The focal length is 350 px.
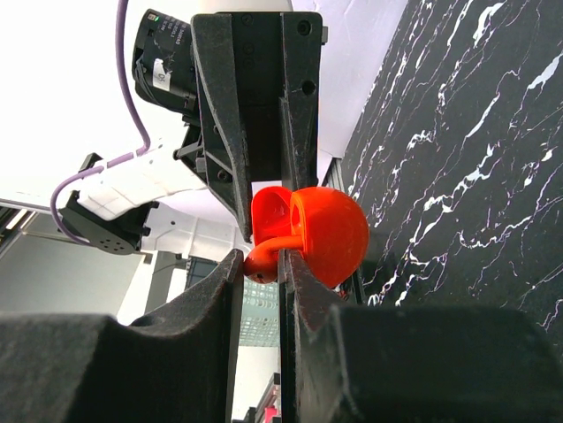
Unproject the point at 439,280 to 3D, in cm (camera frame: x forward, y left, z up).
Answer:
(34.4, -15.8, -6.9)

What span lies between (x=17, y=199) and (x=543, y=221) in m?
0.986

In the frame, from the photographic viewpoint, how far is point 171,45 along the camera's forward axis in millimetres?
266

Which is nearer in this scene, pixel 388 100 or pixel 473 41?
pixel 473 41

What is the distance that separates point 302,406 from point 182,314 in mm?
31

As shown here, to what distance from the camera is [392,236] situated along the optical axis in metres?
0.463

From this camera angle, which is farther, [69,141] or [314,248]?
[69,141]

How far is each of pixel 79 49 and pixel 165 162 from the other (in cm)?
43.0

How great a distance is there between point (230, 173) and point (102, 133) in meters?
0.654

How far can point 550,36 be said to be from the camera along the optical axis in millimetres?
270

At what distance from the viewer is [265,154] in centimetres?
22.6

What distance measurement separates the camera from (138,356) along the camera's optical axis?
0.040 metres

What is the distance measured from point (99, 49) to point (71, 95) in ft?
0.394

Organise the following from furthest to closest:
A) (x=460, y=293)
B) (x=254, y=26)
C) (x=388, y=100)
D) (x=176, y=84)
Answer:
(x=388, y=100) > (x=460, y=293) > (x=176, y=84) > (x=254, y=26)

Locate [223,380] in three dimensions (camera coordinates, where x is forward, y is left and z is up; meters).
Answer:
(0.081, 0.014, -0.040)

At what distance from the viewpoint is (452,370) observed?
0.100ft

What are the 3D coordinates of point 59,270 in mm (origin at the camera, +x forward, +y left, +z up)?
(3401, 2193, -582)

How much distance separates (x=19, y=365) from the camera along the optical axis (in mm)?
30

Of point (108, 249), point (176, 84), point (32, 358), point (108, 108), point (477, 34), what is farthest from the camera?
point (108, 108)

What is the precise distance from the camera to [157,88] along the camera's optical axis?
0.280m

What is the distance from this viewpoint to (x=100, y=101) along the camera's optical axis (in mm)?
688

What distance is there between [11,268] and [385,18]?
389.8 cm

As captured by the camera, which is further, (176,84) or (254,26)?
(176,84)
